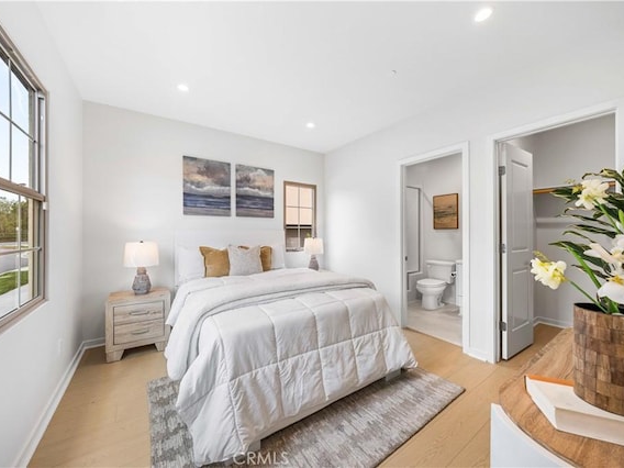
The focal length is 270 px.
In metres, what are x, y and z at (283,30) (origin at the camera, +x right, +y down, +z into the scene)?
(-0.20, -1.42, 1.85)

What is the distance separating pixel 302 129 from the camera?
3605 millimetres

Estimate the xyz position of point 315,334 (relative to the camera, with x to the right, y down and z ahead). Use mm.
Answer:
(21, 687, 1820)

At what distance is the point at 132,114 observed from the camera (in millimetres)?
2994

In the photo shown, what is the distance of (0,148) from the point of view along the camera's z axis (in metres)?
1.32

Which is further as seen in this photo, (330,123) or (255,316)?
(330,123)

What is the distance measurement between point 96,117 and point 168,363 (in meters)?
2.74

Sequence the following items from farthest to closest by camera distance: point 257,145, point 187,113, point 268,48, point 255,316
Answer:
point 257,145 > point 187,113 > point 268,48 > point 255,316

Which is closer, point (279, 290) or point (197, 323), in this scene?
point (197, 323)

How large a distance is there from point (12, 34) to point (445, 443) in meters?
3.35

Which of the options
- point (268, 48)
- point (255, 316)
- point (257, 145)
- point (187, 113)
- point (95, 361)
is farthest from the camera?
point (257, 145)

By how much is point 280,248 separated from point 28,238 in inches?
100

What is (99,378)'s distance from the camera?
219 cm

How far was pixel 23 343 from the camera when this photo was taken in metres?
1.39

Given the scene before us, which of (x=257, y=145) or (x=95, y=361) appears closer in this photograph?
(x=95, y=361)

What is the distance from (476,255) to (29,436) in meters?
3.58

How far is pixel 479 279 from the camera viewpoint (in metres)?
2.69

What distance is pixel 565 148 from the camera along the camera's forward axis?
135 inches

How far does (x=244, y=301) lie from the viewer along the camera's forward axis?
74.8 inches

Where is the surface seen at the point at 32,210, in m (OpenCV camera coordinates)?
(-1.87, -0.16, 1.71)

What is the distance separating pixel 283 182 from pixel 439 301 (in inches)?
128

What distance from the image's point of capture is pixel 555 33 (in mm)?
1950

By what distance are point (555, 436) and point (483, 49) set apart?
2500mm
